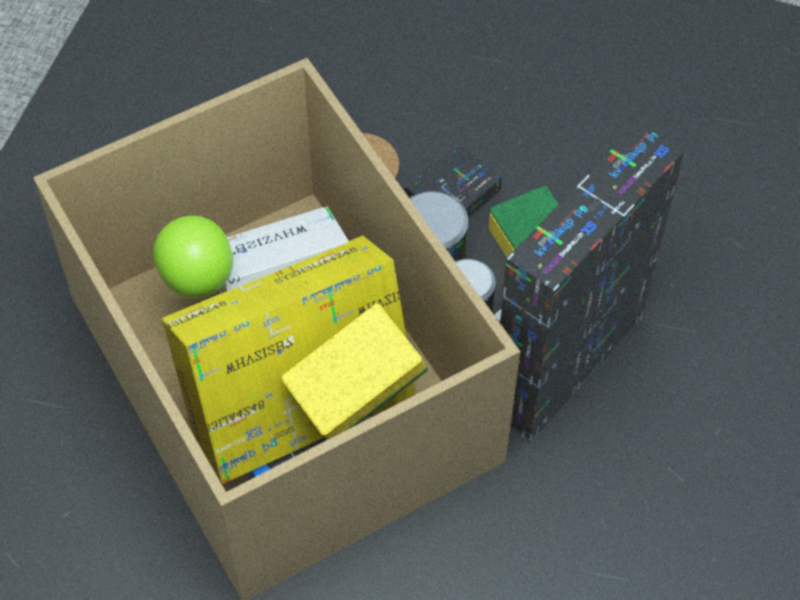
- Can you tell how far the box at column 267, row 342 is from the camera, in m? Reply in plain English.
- 1.45 m.
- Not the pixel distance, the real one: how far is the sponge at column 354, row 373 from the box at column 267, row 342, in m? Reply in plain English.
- approx 0.09 m
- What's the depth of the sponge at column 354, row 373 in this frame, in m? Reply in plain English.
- It's roughly 1.44 m from the lens.
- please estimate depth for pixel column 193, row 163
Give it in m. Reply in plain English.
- The depth is 1.61 m.
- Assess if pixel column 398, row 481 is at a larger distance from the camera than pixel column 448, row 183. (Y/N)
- N.
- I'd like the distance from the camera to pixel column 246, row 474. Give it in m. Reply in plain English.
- Estimated at 1.57 m.
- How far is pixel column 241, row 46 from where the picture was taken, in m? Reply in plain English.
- 1.89 m from the camera.
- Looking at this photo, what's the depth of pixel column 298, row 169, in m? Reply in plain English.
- The depth is 1.72 m.
